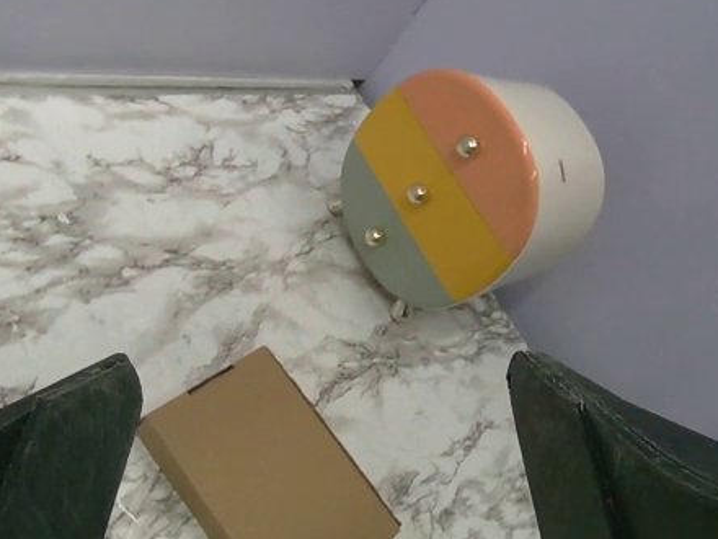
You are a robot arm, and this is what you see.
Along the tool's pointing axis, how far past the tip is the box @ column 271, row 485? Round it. 0.12 m
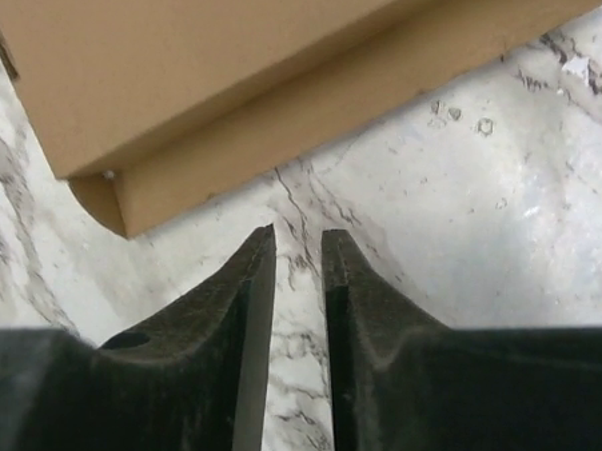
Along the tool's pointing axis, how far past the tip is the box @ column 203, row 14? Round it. 0.07 m
